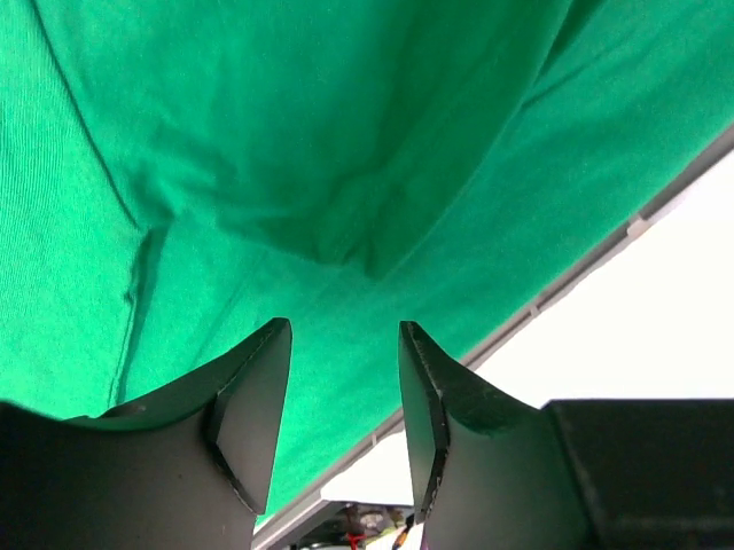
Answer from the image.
The sideways correction needed to align the end effector with the green cloth at pixel (288, 138) is 0.6 in left.
The gripper's remaining advance to be level with the green cloth at pixel (288, 138) is 1.1 in.
